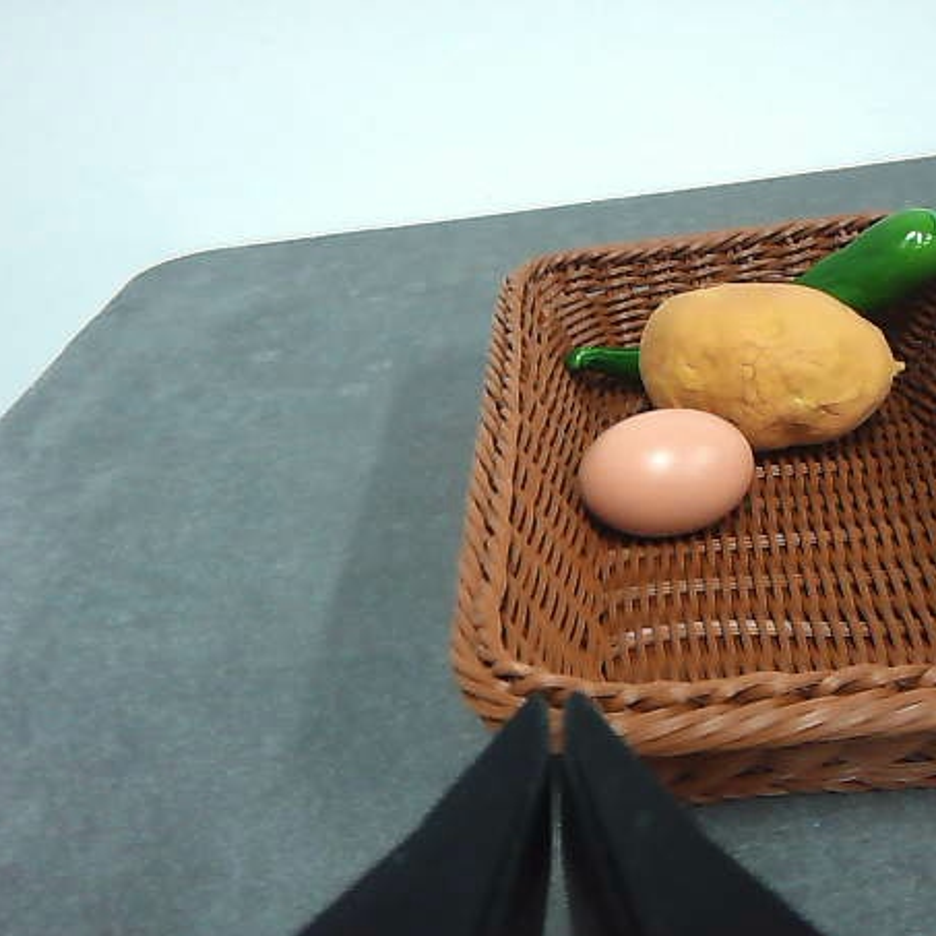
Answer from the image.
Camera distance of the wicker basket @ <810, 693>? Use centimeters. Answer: 19.5 centimeters
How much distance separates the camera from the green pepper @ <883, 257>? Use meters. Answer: 0.374 meters
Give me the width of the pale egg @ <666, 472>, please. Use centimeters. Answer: 5.9 centimeters
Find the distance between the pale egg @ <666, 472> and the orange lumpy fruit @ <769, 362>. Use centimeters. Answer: 6.0 centimeters
